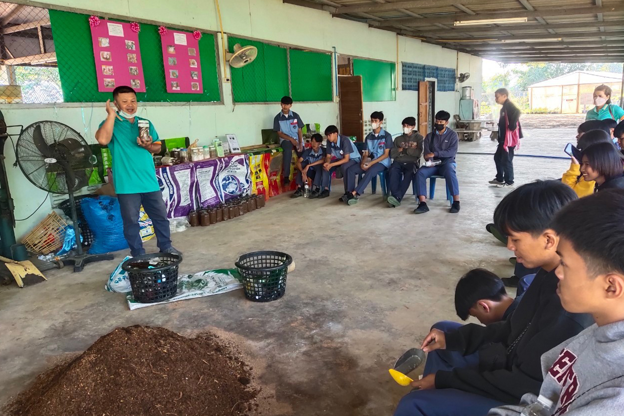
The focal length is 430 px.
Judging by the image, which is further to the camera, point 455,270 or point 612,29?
point 612,29

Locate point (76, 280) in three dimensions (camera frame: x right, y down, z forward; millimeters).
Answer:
(-1904, 587, 3434)

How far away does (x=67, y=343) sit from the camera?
8.13 feet

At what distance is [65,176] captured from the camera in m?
3.58

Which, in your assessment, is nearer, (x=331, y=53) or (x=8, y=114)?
(x=8, y=114)

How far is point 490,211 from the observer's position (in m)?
4.99

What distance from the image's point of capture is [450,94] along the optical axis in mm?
14219

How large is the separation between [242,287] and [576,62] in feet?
66.3

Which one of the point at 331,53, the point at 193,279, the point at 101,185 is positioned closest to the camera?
the point at 193,279

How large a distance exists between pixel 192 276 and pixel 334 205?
2.79 metres

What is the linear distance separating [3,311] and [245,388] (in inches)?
81.4

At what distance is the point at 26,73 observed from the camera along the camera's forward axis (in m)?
4.07

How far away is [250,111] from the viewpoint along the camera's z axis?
647cm

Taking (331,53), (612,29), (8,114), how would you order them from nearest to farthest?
(8,114) → (331,53) → (612,29)

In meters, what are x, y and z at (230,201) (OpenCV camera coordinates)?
(-1.06, -0.08, 5.52)

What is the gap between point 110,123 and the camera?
10.8 ft

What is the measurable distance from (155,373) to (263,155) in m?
4.61

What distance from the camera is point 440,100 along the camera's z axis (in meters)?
13.5

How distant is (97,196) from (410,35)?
30.4ft

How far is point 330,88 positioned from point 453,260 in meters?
5.66

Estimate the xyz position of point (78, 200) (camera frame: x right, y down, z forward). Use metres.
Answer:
(-2.35, -0.07, 4.28)

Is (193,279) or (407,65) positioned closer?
(193,279)

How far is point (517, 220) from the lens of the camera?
1.25 m
